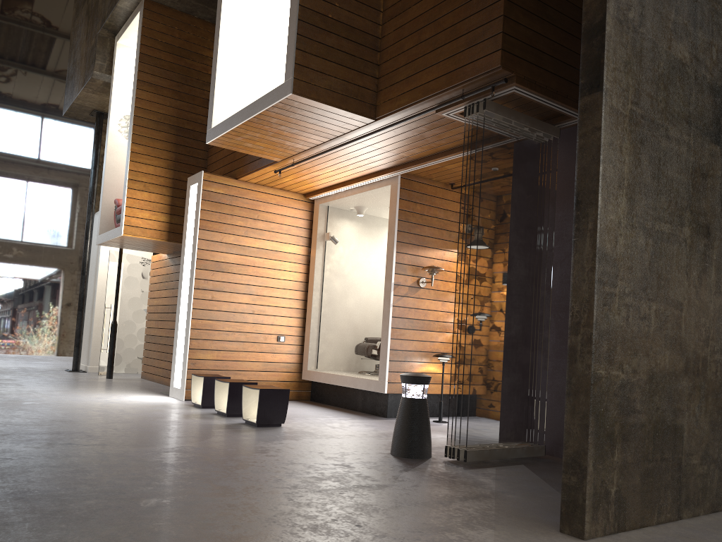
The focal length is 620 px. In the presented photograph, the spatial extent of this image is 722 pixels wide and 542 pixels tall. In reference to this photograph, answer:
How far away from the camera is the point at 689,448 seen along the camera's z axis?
3745mm

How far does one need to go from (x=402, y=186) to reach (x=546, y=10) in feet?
9.95

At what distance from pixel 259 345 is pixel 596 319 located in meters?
6.26

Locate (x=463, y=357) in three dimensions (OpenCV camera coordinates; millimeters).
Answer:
(847, 455, 5157)

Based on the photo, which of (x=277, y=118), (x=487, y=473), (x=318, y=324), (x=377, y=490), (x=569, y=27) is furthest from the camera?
(x=318, y=324)

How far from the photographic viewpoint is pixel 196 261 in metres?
8.35

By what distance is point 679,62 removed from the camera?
3.74 meters

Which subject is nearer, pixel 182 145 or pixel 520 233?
pixel 520 233

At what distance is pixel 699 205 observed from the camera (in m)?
3.86

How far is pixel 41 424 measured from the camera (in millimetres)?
5596

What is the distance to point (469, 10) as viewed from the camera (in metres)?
5.08

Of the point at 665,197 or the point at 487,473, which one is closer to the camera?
the point at 665,197

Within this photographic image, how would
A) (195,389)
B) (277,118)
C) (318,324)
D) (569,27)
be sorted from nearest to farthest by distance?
(569,27)
(277,118)
(195,389)
(318,324)

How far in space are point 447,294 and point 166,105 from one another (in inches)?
200

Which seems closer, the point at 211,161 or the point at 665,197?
the point at 665,197

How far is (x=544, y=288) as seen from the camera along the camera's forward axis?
556 centimetres

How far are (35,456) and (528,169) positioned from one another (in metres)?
4.46

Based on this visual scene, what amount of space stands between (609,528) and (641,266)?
1.43 metres

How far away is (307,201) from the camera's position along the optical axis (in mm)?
9361

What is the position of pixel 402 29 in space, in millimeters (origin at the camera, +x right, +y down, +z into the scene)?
(384, -2539, 5813)

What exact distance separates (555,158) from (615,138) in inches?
94.8

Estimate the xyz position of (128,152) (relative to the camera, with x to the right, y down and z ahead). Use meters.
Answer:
(-3.36, -2.16, 9.04)

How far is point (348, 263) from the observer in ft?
31.3
